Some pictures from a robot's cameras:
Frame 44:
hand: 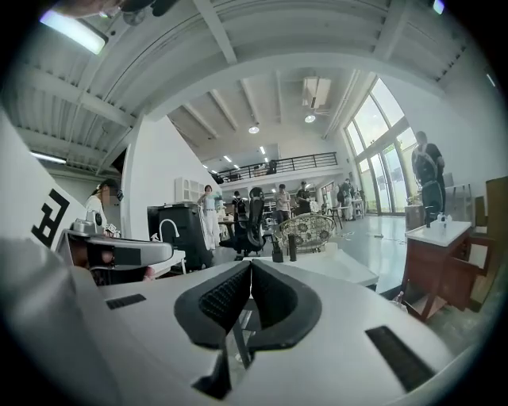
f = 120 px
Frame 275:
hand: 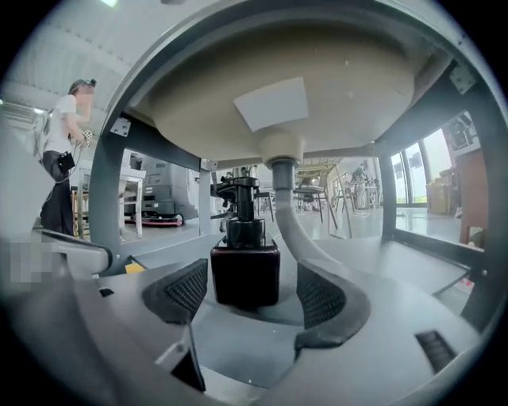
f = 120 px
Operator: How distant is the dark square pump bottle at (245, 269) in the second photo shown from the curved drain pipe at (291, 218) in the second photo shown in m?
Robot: I'd say 0.11 m.
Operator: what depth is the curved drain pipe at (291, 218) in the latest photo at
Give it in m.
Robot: The depth is 0.18 m.
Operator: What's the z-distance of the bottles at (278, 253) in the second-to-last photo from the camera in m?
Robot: The depth is 0.71 m.
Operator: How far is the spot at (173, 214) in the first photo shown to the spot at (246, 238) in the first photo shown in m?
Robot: I get 1.02 m.
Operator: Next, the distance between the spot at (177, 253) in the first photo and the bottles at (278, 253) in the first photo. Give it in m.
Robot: I get 0.92 m.
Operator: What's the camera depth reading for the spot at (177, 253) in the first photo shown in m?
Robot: Its depth is about 0.97 m.
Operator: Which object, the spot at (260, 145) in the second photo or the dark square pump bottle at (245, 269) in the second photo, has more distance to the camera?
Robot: It would be the spot at (260, 145) in the second photo.
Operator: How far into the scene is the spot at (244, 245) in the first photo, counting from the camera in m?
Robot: It's roughly 1.44 m from the lens.
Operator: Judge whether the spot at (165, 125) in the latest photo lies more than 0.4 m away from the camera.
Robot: no
